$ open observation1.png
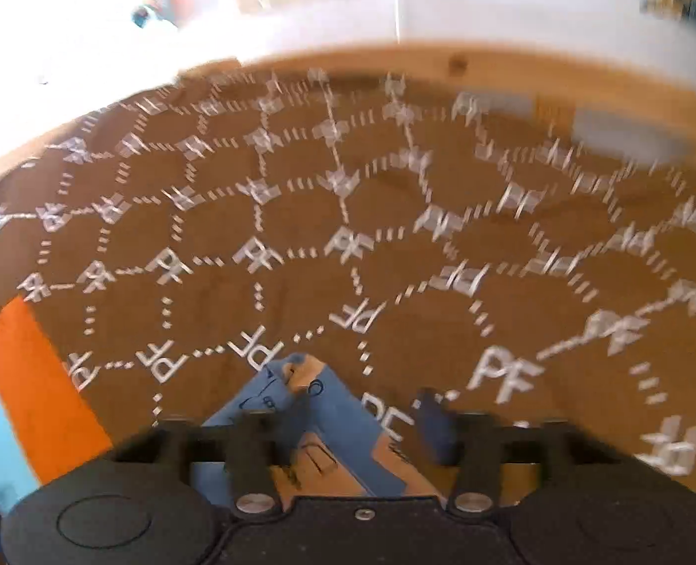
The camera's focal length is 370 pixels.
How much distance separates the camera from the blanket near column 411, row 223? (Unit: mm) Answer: roughly 288 millimeters
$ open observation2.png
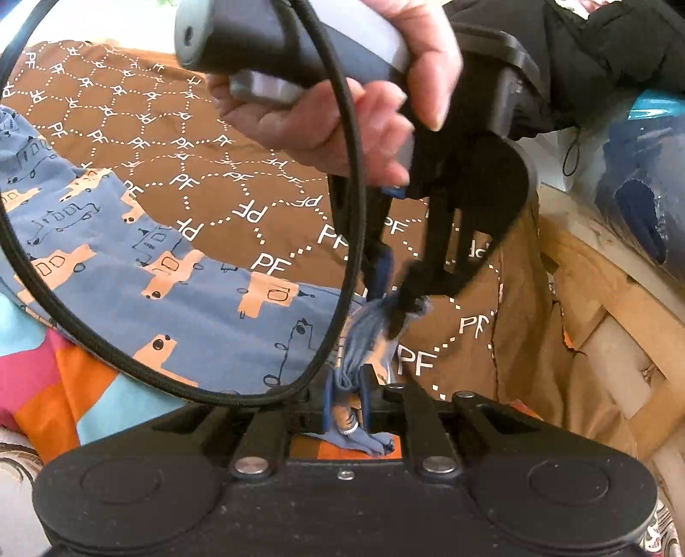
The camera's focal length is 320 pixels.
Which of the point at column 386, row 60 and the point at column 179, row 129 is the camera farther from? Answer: the point at column 179, row 129
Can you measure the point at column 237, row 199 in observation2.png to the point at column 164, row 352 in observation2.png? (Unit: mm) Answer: roughly 217 millimeters
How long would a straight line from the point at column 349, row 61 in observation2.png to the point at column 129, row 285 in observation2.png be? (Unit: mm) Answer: roughly 209 millimeters
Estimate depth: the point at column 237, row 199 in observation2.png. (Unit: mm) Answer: roughly 331 millimeters
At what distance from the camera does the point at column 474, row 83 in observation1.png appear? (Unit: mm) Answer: roughly 341 millimeters
